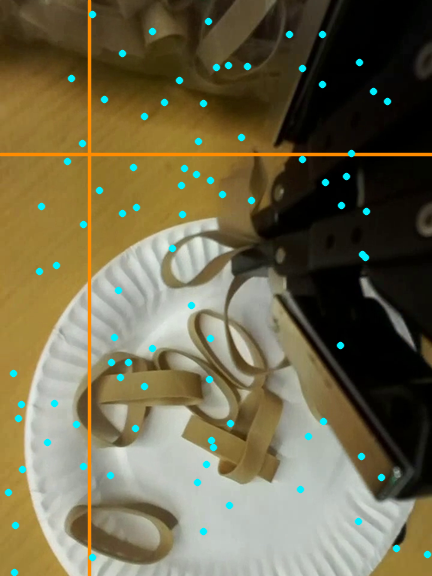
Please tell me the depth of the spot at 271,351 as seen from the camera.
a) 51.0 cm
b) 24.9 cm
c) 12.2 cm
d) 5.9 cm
b
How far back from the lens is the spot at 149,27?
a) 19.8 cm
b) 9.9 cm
a
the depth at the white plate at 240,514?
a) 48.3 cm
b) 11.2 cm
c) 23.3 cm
c
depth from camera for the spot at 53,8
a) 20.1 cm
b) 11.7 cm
a
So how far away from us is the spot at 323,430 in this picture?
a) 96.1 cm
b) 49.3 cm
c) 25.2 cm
c
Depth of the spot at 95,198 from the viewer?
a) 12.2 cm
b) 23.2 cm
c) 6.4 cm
b
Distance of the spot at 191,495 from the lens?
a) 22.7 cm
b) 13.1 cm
a
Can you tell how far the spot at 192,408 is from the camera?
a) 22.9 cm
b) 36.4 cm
a
